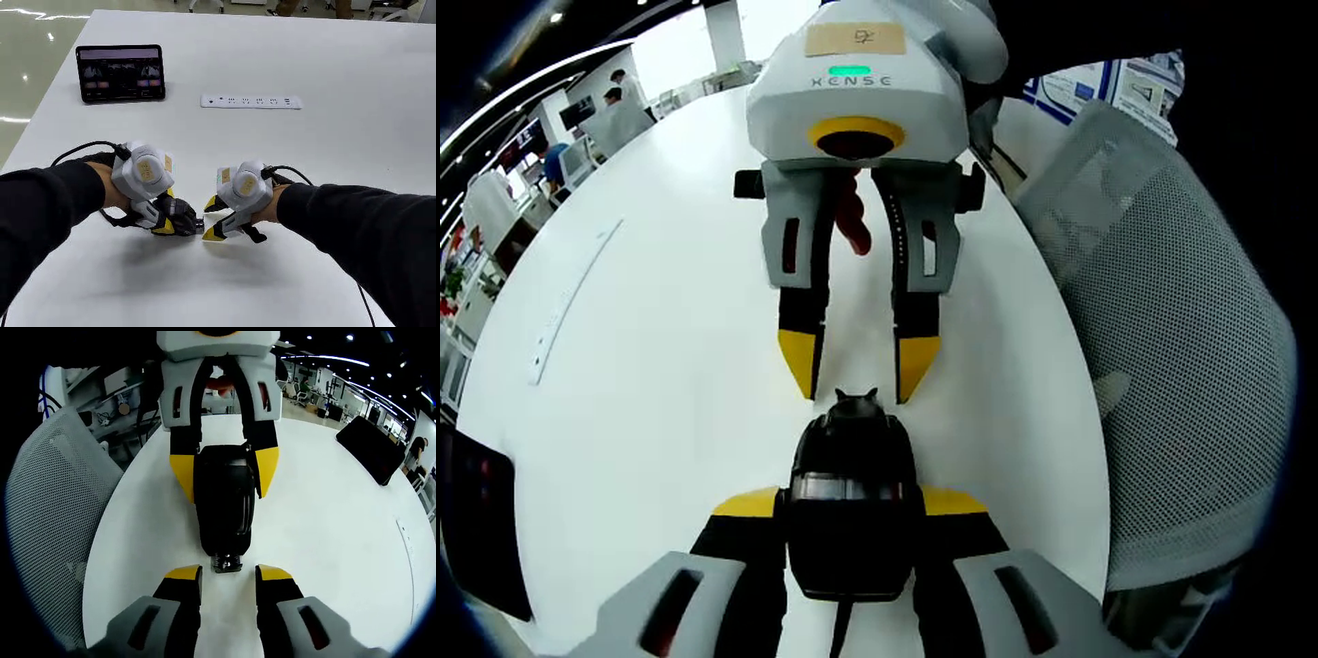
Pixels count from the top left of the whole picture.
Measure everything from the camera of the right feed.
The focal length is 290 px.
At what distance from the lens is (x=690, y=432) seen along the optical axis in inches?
6.84

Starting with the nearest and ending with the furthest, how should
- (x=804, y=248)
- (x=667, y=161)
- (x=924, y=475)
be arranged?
(x=804, y=248) → (x=924, y=475) → (x=667, y=161)

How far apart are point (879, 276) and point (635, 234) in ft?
1.198

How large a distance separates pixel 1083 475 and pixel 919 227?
20.0cm

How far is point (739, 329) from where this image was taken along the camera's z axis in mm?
213

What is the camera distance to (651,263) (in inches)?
10.36

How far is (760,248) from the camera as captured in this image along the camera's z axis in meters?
0.257

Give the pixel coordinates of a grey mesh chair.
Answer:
(1181, 345)

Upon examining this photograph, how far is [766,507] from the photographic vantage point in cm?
8.5

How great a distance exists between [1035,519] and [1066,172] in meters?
0.342

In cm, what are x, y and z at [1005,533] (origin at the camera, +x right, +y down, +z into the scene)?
(8.9, 11.7, 13.8)

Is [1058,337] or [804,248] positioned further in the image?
[1058,337]

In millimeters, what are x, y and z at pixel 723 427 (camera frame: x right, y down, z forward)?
(-95, 57, 176)

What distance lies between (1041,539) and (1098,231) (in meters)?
0.287

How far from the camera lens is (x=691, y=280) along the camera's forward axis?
0.243m

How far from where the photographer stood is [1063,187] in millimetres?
235

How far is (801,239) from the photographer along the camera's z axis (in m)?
0.134

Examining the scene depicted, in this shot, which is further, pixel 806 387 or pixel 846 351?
pixel 846 351
